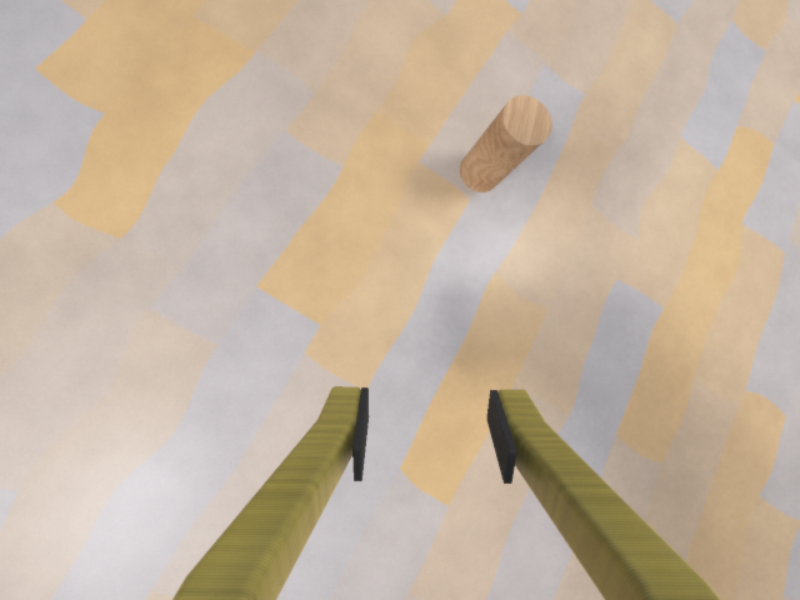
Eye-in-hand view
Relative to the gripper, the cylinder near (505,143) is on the right.
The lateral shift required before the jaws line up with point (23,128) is 253 mm left.
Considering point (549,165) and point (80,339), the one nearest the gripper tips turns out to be point (80,339).
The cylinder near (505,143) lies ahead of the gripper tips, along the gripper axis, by 180 mm.
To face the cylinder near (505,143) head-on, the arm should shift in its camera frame up.
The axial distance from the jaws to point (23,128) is 183 mm.
